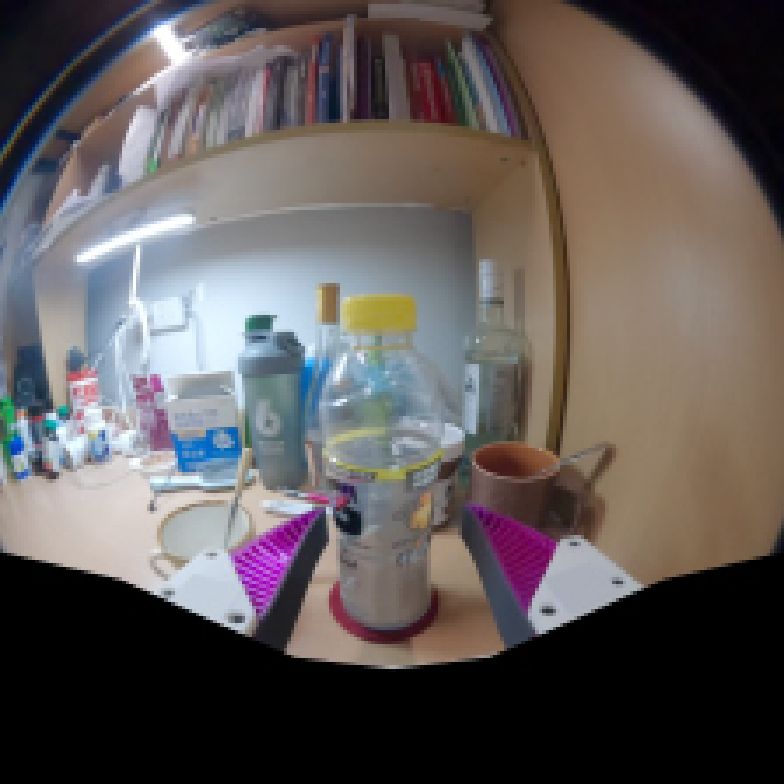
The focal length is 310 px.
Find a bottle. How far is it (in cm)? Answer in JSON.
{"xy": [379, 411], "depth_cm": 14.9}
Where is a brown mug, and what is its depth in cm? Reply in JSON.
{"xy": [505, 484], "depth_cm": 26.1}
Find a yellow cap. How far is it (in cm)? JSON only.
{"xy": [372, 313], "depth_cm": 15.3}
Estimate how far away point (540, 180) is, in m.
0.275
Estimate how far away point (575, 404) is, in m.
0.309
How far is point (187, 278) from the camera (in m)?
0.606
